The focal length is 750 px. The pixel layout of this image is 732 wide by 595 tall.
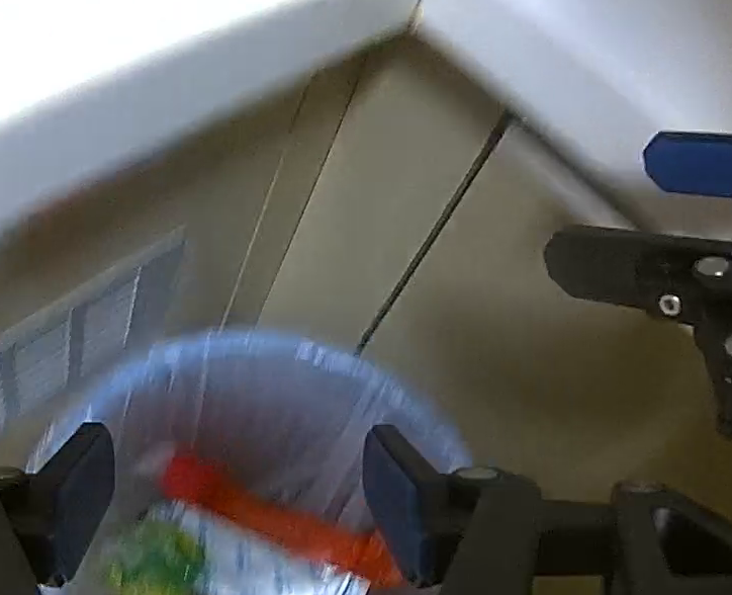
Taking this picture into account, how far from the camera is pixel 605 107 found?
0.254 metres

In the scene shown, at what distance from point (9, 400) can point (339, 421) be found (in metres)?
0.208

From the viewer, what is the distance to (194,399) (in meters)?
0.432

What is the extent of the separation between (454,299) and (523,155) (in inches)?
3.86

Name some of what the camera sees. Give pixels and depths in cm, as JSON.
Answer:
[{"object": "trash bin", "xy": [263, 365], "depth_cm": 43.1}, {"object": "pale packet", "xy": [273, 578], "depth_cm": 43.5}, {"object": "orange wrapper", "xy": [263, 507], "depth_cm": 48.0}, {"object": "green scrap", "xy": [152, 563], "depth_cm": 42.1}]

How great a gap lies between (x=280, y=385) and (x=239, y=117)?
0.649 feet

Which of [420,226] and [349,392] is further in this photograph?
[349,392]

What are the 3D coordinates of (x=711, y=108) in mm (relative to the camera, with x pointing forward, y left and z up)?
(264, -136, 69)

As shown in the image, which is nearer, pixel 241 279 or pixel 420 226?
pixel 420 226

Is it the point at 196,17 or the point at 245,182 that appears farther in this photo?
the point at 245,182

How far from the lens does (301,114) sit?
33.2cm

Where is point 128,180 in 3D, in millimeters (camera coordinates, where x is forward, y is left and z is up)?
(260, 85, 42)

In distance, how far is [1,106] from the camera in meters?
0.152

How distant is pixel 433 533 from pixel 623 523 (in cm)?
2.6

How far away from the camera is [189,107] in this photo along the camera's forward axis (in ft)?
0.681

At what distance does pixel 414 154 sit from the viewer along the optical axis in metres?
0.359

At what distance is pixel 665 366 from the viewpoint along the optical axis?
0.323m

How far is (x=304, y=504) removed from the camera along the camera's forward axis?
50.7 centimetres
